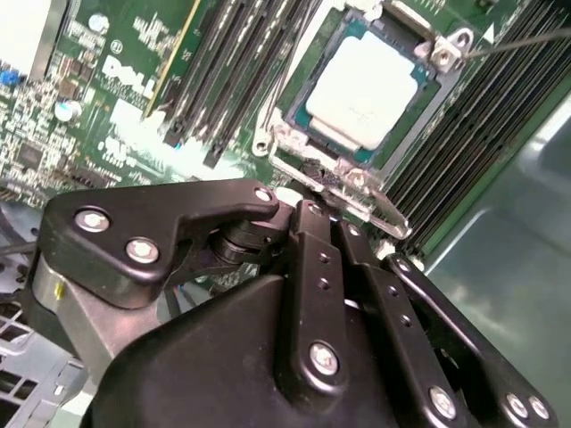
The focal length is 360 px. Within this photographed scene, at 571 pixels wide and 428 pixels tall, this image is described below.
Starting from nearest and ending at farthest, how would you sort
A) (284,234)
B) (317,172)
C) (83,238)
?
(83,238) < (284,234) < (317,172)

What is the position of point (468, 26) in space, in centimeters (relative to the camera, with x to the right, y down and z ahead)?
(8.7, -8.7, 16.4)

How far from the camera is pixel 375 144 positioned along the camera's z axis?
178 mm

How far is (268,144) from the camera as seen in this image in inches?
7.23

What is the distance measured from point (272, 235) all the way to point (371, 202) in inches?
3.81

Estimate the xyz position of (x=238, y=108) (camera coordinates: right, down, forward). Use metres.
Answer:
(-0.022, -0.051, 0.175)

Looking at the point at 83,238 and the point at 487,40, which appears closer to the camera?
the point at 83,238

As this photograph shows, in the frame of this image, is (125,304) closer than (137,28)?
Yes

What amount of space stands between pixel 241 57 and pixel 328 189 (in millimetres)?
75

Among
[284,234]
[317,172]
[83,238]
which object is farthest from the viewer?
[317,172]

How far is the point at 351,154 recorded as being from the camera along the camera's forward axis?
18.2 centimetres

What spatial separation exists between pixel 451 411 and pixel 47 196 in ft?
0.695

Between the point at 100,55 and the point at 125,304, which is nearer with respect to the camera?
the point at 125,304

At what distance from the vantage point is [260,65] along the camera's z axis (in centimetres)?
16.7

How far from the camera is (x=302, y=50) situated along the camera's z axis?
166mm

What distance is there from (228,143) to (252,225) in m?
0.086

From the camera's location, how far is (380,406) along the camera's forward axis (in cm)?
6.8

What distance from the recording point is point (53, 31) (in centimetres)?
15.8

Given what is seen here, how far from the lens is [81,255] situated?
65 mm

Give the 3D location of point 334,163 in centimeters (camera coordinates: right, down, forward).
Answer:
(2.6, -2.5, 18.5)

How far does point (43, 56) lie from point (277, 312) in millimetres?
167

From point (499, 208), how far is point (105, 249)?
188 mm

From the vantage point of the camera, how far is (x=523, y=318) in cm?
14.4
